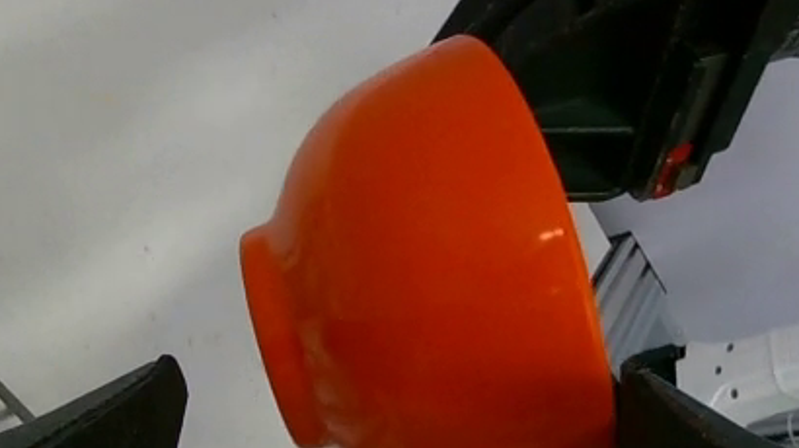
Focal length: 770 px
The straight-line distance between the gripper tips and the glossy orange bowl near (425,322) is 2cm.
